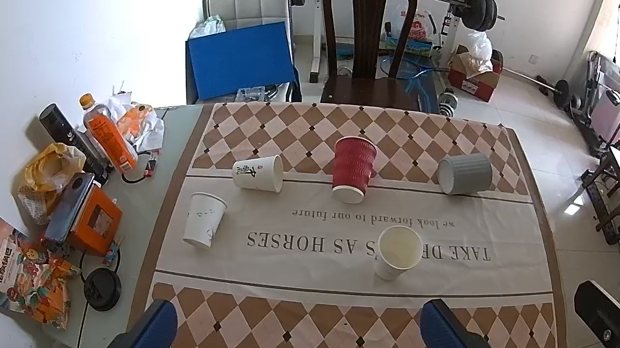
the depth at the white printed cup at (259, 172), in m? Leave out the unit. 0.557
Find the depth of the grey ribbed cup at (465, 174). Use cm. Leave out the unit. 52.2
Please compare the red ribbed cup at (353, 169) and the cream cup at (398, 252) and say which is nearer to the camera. cream cup
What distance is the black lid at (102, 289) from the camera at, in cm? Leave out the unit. 48.2
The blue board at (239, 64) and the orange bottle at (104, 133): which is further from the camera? blue board
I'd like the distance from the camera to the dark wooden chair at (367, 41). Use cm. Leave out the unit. 116.3
